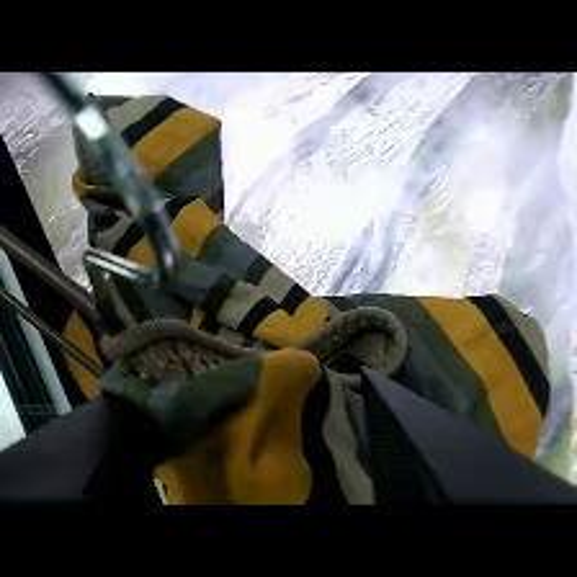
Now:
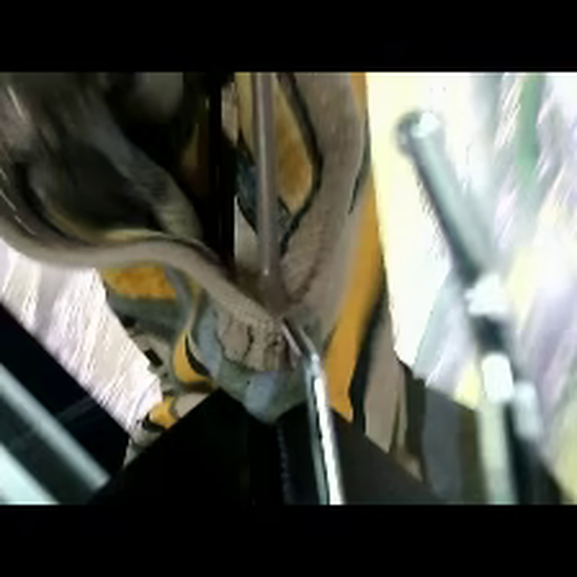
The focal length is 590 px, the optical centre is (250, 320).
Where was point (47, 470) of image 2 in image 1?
[31, 406]
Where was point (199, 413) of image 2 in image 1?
on the gripper
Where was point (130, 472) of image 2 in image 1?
on the gripper
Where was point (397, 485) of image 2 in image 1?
on the gripper
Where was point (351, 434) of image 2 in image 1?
on the gripper
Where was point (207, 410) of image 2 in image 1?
on the gripper
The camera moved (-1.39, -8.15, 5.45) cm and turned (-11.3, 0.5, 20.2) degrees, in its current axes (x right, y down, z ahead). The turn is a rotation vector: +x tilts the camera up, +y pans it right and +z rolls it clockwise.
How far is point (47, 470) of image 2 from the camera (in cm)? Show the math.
In image 1: (31, 406)
Lens distortion: small
Without the rotation = (31, 406) rotated by (11.3, -0.5, -20.2) degrees = (52, 361)
Shift in y = 361 − 470 = -109 px
Pixels from centre = 361 − 320 = 41 px
Depth = (focal length × move down − pixels from centre × move ahead) ÷ shift = (590 × (-8.15) − 41 × 5.45) ÷ (-109) = (-4808.5 − 223.45) ÷ (-109) = -5031.95 ÷ (-109) = 46.2 cm
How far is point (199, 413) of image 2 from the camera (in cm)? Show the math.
In image 1: it moves with the camera, so can't triangulate
Depth by eye ≈ 12.6 cm
